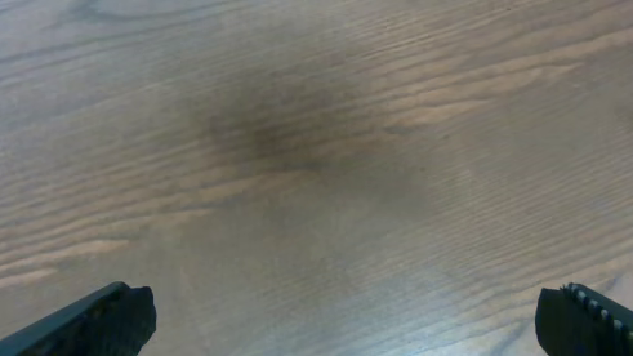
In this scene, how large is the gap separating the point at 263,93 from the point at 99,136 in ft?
0.508

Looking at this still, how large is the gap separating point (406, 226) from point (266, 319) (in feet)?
0.448

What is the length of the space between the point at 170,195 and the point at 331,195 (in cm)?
14.1

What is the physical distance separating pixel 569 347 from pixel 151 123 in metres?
0.386

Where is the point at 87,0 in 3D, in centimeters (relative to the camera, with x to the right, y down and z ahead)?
(-23.9, -18.5, 44.6)

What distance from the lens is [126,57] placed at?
42.2 centimetres

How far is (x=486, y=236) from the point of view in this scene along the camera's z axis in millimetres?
344

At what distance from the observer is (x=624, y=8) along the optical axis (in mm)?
398

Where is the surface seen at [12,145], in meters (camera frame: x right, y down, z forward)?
(-0.279, -0.031, 0.403)

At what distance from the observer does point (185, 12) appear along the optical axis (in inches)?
17.05

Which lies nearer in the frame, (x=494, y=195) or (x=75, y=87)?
(x=494, y=195)

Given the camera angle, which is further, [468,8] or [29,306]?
[468,8]

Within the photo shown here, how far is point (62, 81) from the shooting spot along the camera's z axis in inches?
16.48

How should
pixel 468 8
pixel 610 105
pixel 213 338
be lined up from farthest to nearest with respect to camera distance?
pixel 468 8 → pixel 610 105 → pixel 213 338

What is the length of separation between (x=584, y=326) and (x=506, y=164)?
31.0 centimetres

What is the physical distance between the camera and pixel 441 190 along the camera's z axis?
1.178 feet

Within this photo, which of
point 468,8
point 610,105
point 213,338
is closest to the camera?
point 213,338

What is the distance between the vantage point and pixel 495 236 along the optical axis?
344 mm

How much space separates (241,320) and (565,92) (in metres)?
0.355

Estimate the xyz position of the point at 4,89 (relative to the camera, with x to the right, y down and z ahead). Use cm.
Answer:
(-30.0, -8.6, 42.1)

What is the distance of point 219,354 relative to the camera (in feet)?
1.103

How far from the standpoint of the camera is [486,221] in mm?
348

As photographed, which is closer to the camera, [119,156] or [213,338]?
[213,338]
